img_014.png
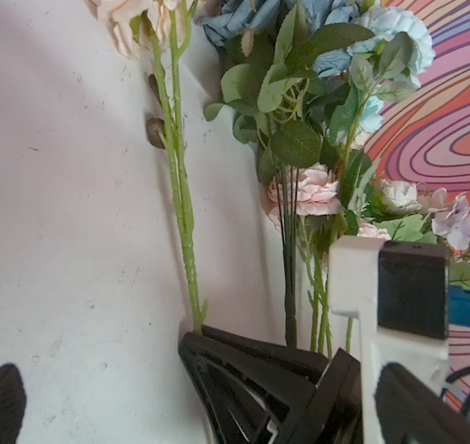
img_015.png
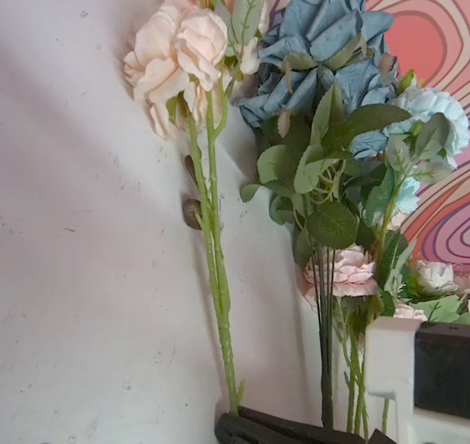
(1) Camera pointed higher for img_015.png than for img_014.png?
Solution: yes
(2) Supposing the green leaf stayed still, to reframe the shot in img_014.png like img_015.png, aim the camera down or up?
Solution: up
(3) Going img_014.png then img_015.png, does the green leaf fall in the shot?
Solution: yes
